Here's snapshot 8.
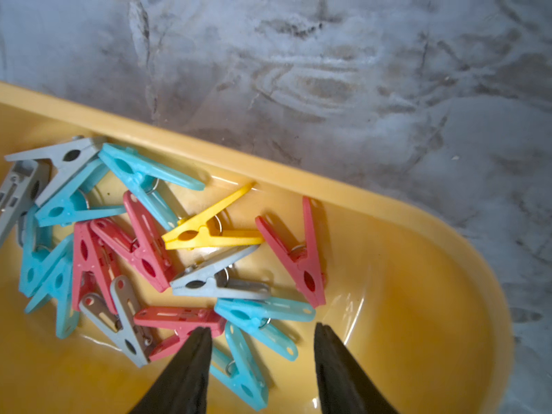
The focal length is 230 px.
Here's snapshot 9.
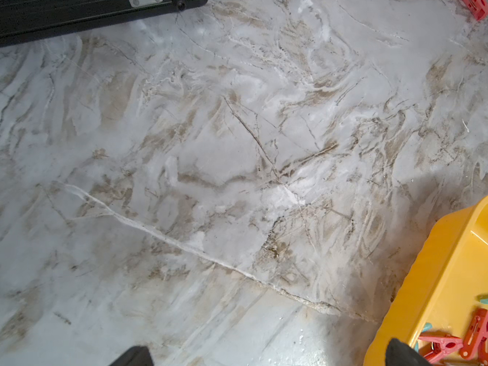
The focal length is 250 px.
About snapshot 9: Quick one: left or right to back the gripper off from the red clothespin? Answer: left
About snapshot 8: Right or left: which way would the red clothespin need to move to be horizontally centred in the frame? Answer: right
